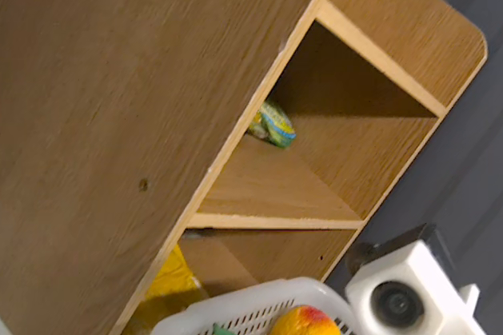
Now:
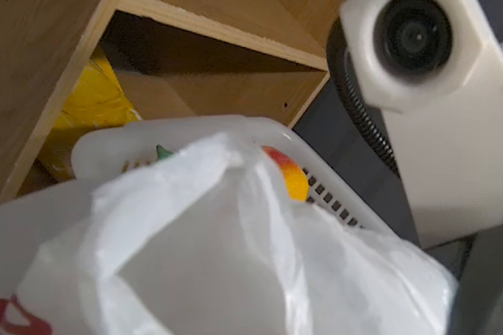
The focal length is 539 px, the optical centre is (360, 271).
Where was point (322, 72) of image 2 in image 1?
[352, 230]
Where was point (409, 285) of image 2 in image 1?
out of view
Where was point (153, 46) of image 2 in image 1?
hidden
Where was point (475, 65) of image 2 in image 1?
[441, 326]
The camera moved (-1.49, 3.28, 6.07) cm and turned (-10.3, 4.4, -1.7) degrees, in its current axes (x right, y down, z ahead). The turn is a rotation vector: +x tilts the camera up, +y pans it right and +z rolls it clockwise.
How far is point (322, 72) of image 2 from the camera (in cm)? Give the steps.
Same point in image 1: (352, 230)
Lens distortion: small, but non-square pixels can throw off triangulation
Depth by eye ~ 55.4 cm
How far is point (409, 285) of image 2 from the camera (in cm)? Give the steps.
Same point in image 1: out of view, so can't triangulate
Depth by eye ~ 10.0 cm
